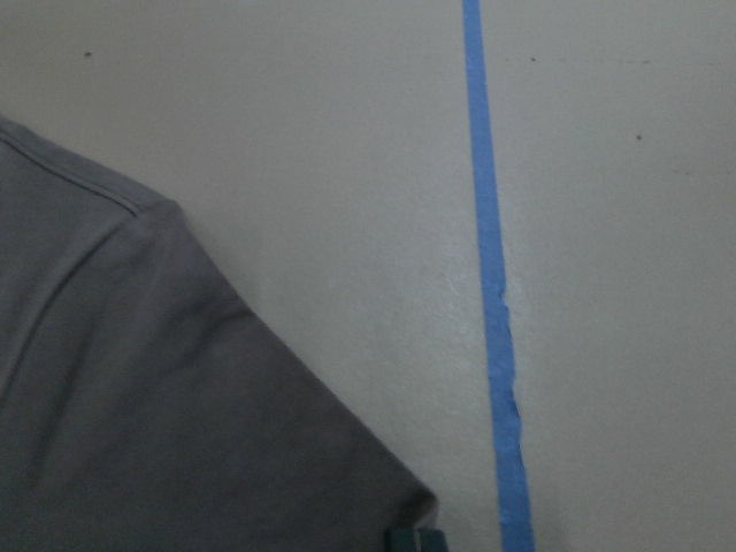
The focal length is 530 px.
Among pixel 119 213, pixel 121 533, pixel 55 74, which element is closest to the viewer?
pixel 121 533

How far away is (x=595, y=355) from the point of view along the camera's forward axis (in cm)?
20.0

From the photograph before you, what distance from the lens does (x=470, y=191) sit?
0.800 feet

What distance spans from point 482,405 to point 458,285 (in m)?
0.050

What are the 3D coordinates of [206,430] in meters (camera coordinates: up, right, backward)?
(-0.055, -0.057, -0.187)

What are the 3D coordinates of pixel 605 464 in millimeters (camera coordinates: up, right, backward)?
(-64, 80, -180)

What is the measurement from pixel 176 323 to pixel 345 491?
0.092 m

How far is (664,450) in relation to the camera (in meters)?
0.182

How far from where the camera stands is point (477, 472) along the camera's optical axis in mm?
179

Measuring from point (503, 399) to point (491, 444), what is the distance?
0.056 feet

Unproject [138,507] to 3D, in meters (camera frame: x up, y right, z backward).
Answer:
(-0.076, -0.076, -0.174)

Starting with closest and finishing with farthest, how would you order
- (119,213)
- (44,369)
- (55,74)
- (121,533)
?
(121,533) → (44,369) → (119,213) → (55,74)

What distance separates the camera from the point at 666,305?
8.32 inches

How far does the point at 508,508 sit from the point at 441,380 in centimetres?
4.8

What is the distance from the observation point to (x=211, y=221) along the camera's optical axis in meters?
0.237

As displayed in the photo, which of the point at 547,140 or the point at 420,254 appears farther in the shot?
the point at 547,140

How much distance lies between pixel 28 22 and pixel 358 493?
33.5 cm

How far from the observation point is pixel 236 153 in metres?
0.259

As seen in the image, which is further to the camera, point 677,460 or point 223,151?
point 223,151

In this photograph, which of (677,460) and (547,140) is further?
(547,140)

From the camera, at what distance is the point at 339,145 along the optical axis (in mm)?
261

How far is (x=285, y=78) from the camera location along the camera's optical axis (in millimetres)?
288

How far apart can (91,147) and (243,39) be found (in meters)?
0.107
